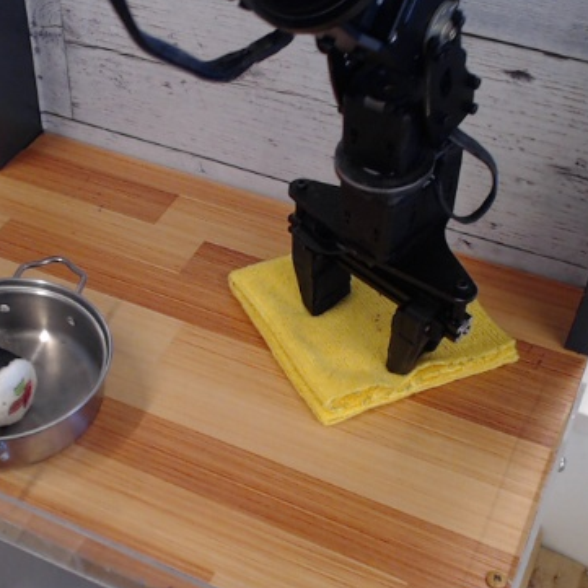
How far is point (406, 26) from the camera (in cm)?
31.4
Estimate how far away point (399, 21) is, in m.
0.315
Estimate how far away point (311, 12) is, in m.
0.275
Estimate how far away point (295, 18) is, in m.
0.279
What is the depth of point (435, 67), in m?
0.343
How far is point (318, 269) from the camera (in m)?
0.464
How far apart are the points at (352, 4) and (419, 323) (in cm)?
17.4
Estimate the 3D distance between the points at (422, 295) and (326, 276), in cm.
6.3
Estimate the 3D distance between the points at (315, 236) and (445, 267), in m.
0.066
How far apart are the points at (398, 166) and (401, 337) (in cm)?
8.5
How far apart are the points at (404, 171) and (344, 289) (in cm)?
11.5
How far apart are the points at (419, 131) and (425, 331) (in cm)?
8.8
